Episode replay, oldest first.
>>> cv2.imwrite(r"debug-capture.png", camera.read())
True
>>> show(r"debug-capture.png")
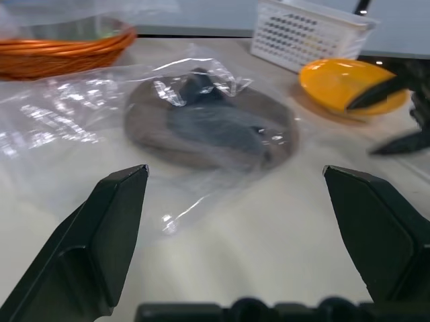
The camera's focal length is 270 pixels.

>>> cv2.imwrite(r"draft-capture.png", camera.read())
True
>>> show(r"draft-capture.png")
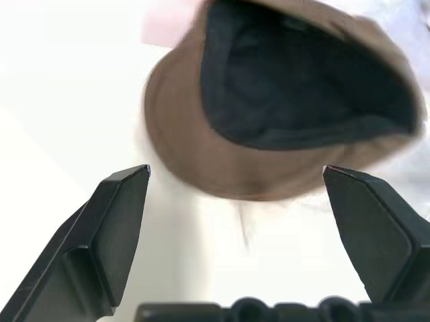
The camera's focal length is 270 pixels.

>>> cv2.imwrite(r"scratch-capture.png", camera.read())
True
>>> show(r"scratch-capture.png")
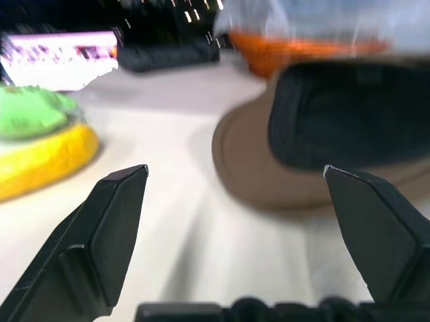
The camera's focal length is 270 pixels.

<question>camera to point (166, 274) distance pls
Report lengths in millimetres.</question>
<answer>147</answer>
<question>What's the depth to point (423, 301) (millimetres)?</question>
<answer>60</answer>
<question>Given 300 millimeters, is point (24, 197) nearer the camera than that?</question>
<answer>yes</answer>
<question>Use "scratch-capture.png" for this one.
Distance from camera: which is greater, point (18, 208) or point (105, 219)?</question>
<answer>point (18, 208)</answer>
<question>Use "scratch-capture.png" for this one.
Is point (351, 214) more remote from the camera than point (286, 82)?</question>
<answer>no</answer>
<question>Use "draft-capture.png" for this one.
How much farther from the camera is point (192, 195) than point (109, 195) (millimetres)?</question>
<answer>130</answer>
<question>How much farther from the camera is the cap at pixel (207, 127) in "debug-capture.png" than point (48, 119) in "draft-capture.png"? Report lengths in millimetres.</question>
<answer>102</answer>
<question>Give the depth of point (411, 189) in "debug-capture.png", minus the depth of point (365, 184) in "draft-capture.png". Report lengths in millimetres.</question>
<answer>246</answer>
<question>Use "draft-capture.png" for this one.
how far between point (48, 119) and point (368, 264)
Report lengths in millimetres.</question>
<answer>225</answer>
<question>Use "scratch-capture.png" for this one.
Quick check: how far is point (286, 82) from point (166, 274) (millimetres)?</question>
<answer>215</answer>
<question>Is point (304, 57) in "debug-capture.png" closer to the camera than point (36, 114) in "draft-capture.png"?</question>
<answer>no</answer>
